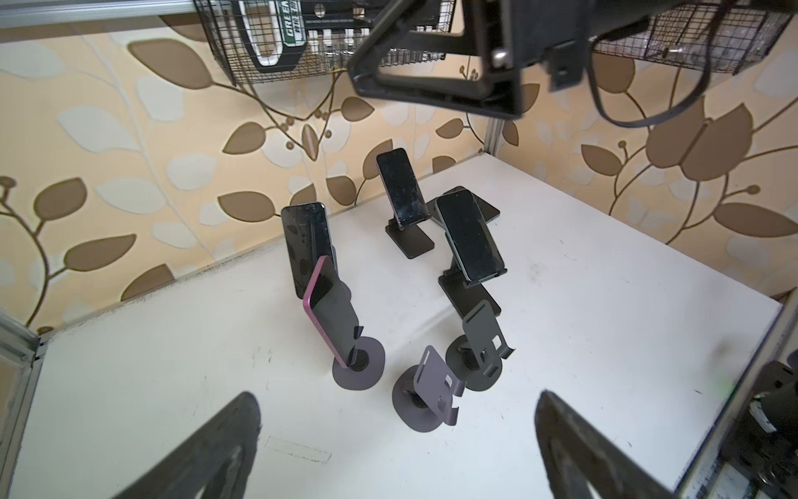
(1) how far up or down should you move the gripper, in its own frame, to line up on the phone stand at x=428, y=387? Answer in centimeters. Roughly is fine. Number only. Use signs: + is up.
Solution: -21
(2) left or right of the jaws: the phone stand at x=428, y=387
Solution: right
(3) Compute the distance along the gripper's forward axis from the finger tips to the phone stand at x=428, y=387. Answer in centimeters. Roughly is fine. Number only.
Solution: 17
